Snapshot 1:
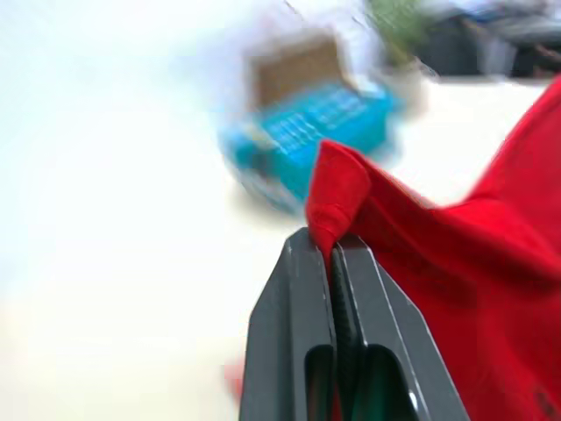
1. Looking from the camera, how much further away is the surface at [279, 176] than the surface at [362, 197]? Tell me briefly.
That's about 13.0 in.
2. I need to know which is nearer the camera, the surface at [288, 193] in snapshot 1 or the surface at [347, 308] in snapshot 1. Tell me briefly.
The surface at [347, 308] in snapshot 1 is closer.
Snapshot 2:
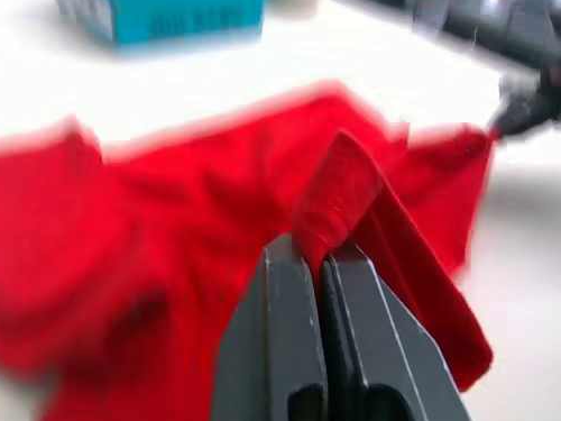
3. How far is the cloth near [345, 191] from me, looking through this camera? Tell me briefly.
The cloth near [345, 191] sits about 3.4 in away.
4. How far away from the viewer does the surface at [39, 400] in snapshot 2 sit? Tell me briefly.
Its depth is about 6.9 in.
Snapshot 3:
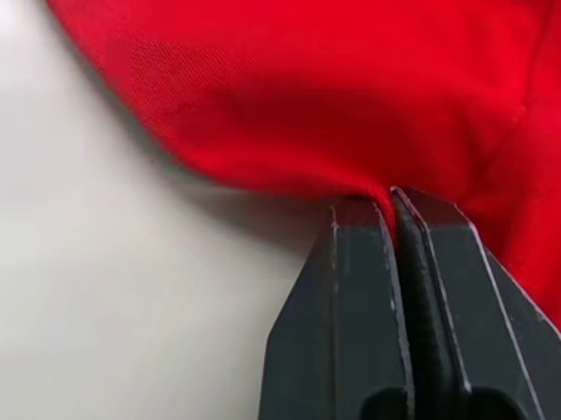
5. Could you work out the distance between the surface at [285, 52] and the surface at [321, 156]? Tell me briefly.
Approximately 0.8 in.
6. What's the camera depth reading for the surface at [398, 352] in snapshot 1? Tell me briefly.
2.3 in from the camera.
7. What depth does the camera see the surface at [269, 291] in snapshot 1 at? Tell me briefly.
The depth is 2.7 in.
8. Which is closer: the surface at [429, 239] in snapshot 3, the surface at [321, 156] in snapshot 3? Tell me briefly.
That would be the surface at [429, 239] in snapshot 3.
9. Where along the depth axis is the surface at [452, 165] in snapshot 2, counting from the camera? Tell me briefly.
11.6 in, roughly.
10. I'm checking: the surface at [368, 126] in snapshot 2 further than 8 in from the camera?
yes
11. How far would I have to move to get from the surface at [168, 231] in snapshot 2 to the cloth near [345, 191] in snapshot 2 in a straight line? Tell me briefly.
Roughly 7.0 in.
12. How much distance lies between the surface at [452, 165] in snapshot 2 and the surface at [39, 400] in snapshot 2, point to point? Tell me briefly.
Roughly 10.5 in.
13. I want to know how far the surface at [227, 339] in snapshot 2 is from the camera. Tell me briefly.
That's 2.5 in.
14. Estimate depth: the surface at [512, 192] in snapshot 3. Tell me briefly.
Maybe 3.6 in.
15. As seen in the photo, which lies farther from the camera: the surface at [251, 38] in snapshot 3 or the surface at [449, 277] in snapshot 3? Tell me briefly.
The surface at [251, 38] in snapshot 3, it's more distant.
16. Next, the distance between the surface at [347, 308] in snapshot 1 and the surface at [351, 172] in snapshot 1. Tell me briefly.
Around 1.4 in.
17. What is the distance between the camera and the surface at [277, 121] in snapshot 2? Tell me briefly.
15.0 in from the camera.
